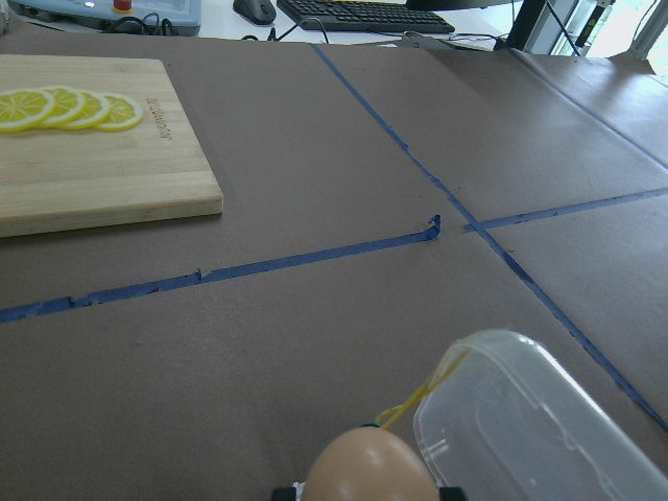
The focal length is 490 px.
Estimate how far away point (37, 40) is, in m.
0.516
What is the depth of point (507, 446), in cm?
22.5
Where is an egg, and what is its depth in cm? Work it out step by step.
Pixel: (367, 464)
Opposite edges: (313, 463), (423, 463)
Apparent size = 423 - 313 = 110 px
Real size ~ 3.7 cm
Distance = focal length * real size / apparent size = 490 * 3.7 / 110 = 16.5 cm
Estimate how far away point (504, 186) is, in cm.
53.5
